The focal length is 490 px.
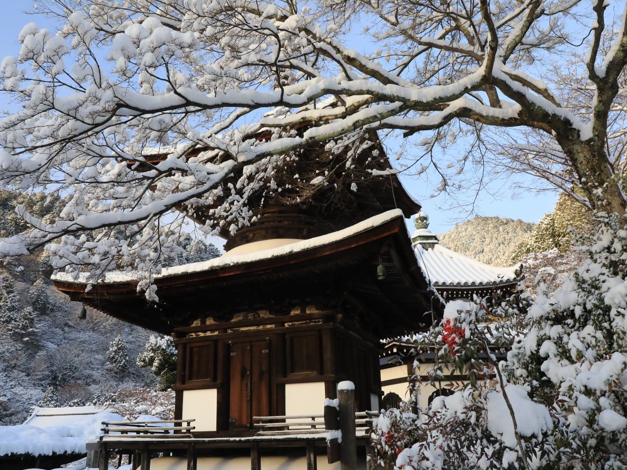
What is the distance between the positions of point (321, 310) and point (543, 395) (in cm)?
431

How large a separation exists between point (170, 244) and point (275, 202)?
2406mm

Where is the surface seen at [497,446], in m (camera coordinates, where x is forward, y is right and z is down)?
(3.27, 1.22, 1.41)

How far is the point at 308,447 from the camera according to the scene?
6658mm

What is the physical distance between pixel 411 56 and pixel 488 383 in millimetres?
5953

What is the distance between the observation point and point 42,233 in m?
4.99

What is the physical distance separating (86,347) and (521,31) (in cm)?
4238

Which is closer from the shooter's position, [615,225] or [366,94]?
[615,225]

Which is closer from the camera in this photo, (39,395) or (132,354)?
(39,395)

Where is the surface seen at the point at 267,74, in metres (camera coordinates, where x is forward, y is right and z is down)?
(7.99, -0.75, -2.63)

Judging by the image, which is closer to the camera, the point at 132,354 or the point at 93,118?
the point at 93,118

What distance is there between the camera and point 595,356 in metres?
3.62

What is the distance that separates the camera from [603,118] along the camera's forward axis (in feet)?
20.9

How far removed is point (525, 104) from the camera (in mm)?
6366

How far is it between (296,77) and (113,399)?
29.4m

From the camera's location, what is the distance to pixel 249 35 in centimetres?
644

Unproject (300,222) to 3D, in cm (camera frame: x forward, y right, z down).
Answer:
(937, -25, -24)

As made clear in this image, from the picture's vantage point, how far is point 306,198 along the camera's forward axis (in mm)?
8708

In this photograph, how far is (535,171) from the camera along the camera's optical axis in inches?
593

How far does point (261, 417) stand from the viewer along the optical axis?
7023 mm

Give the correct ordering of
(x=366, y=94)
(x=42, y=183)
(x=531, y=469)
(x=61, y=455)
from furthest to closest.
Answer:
(x=61, y=455)
(x=366, y=94)
(x=42, y=183)
(x=531, y=469)

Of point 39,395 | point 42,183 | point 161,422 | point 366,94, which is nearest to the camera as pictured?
point 42,183

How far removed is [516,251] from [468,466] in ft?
111
